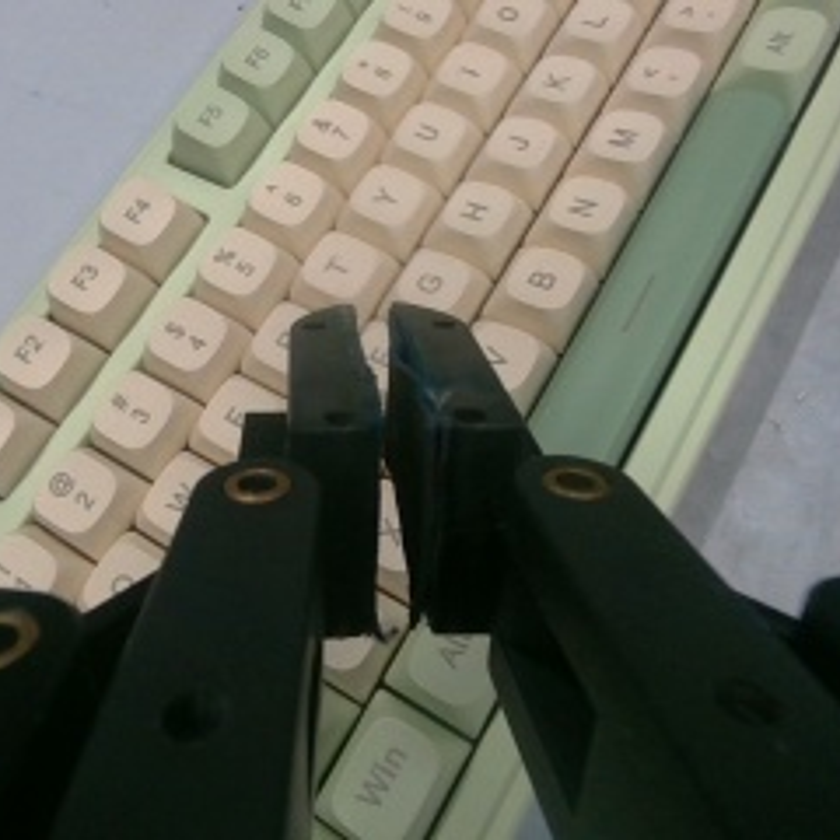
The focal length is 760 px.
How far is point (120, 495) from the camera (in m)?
0.145
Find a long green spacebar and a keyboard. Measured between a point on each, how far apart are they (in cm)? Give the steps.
Long green spacebar: at (586, 418), depth: about 13.6 cm
Keyboard: at (540, 166), depth: about 15.7 cm
Offset across the image: about 5.2 cm
Depth offset = 15.7 - 13.6 = 2.1 cm
Total distance = sqrt(offset across the image^2 + depth offset^2) = sqrt(5.2^2 + 2.1^2) = 5.6 cm
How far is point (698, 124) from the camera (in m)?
0.158
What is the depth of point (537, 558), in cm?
7.2
